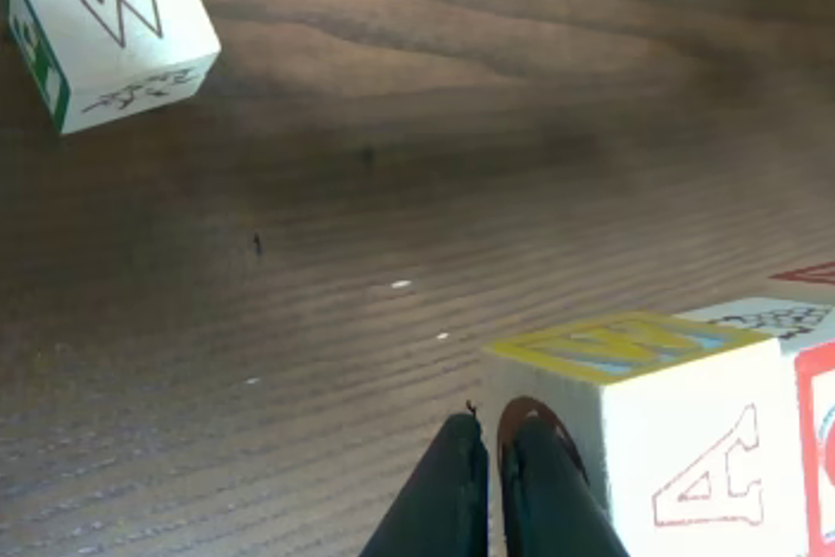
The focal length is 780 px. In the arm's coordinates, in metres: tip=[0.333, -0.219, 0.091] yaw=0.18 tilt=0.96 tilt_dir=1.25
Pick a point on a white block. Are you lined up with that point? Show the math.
White block: at (110, 29)
Going straight down, the gripper lands at: (492, 456)
Error right in the picture ≈ -0.045 m
Error up in the picture ≈ 0.076 m
Picture right, in the arm's axes = (cos(yaw), sin(yaw)) = (cos(0.18), sin(0.18)) = (0.984, 0.179)
Picture up, in the arm's axes = (-sin(yaw), cos(yaw)) = (-0.179, 0.984)
Move = error right · picture right + error up · picture up = -0.045 · (0.984, 0.179) + 0.076 · (-0.179, 0.984) = (-0.058, 0.067) m
Goal = tip + move = (0.333, -0.219) + (-0.058, 0.067) = (0.275, -0.152) m
Length of the move = √((-0.058)² + 0.067²) = 0.089 m
Lined up (within 0.02 m)? 0.089 ≥ 0.02, so no
